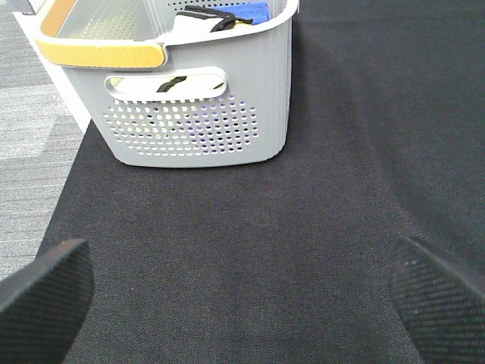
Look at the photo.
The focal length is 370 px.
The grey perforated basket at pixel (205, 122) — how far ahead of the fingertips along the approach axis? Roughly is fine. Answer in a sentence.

Measured along the approach axis, the fingertips are short of the grey perforated basket at pixel (205, 122) by 29 centimeters.

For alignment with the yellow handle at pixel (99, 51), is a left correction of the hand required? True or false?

true

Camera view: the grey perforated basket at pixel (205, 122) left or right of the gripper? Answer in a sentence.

To bring the tool in line with the grey perforated basket at pixel (205, 122), nudge it left.

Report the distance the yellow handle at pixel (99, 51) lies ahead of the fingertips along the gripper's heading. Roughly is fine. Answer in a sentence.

Moving straight along its axis, the tool tip reaches the level of the yellow handle at pixel (99, 51) after 24 centimeters.

